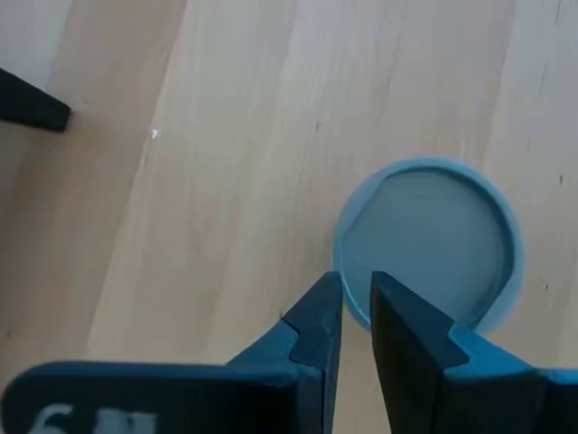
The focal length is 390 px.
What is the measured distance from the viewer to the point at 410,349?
0.226ft

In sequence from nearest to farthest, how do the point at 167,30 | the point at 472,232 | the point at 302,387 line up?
the point at 302,387 < the point at 472,232 < the point at 167,30

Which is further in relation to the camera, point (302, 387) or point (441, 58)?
point (441, 58)

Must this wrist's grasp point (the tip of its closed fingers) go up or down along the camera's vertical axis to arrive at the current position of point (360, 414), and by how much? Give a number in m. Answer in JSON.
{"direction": "down", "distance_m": 0.060}

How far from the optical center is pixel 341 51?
16.9cm

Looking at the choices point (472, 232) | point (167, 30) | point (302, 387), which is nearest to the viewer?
point (302, 387)

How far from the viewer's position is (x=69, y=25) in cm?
17.6

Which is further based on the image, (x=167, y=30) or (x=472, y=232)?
(x=167, y=30)

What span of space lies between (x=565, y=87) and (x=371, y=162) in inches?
3.64

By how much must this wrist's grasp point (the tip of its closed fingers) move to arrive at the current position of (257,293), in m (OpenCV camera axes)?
(-0.031, 0.011, 0.054)

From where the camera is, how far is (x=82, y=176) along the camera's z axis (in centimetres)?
17.0

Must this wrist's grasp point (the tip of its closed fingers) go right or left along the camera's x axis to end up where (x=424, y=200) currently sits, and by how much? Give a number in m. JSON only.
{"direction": "right", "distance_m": 0.037}

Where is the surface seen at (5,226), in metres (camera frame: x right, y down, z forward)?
(-0.118, 0.004, 0.170)

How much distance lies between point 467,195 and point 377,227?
0.127ft

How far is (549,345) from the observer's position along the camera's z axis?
0.15 m

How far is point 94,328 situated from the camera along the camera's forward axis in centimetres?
16.5

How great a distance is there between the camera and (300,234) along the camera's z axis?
16.3 cm

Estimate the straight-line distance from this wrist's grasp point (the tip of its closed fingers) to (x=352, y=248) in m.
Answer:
0.05

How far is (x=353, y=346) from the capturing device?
0.519 feet

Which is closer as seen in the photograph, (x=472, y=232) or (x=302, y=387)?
(x=302, y=387)

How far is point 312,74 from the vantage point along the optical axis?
0.17m

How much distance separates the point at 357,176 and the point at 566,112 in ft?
0.32

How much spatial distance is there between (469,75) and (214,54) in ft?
0.36

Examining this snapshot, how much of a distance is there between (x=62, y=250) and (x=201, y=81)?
0.301 feet

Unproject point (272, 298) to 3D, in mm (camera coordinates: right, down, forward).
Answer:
(-6, 34, 162)

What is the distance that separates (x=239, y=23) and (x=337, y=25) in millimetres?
43

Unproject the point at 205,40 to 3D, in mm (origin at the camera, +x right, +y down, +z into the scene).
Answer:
(-36, -77, 173)
